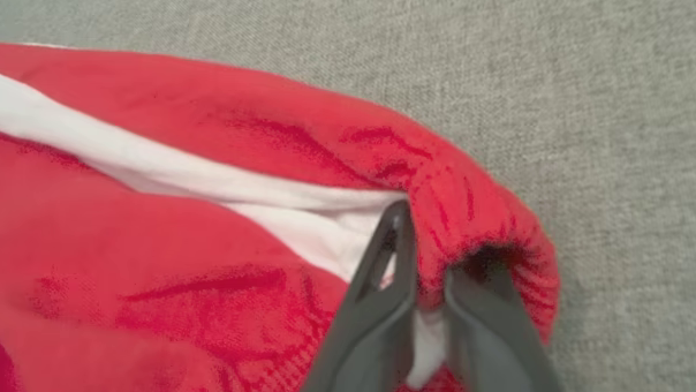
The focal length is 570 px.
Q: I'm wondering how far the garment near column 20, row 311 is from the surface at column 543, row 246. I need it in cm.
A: 12.8cm.
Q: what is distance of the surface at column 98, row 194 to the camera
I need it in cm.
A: 15.8cm.
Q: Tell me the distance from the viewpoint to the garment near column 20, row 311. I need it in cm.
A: 14.9cm.
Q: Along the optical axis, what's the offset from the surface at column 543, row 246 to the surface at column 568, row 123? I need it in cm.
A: 2.1cm.
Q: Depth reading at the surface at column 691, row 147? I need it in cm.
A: 9.8cm.
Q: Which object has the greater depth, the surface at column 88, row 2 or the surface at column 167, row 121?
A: The surface at column 88, row 2.
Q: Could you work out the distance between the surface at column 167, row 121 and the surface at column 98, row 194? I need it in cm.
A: 2.9cm.
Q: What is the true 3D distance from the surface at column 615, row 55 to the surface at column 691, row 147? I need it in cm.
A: 2.7cm.
